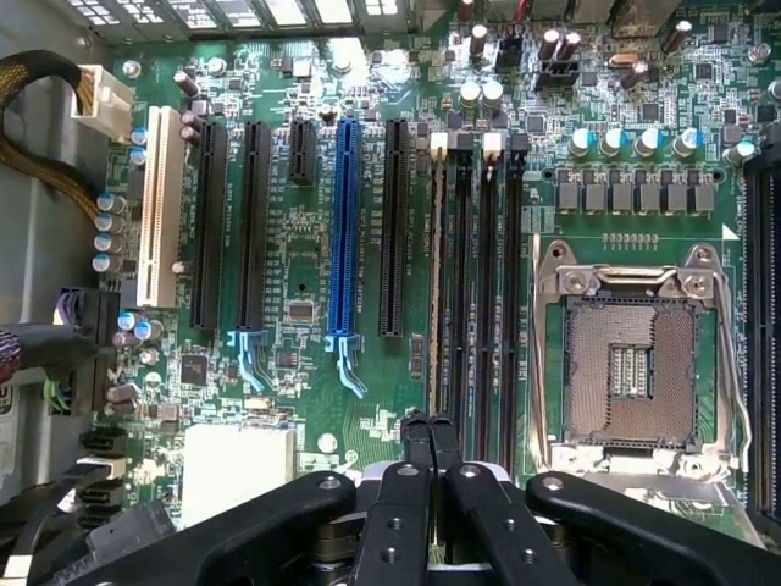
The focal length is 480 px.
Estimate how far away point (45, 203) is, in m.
0.196
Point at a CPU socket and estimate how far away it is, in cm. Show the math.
Pixel: (635, 368)
Edge pixels: (530, 355), (736, 358)
Apparent size = √((736 − 530)² + (358 − 355)²) = 206 px
True size ≈ 7.8 cm
Distance from the camera = focal length × true size / apparent size = 480 × 7.8 / 206 = 18.2 cm
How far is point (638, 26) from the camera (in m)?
0.190
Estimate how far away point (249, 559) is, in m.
0.083
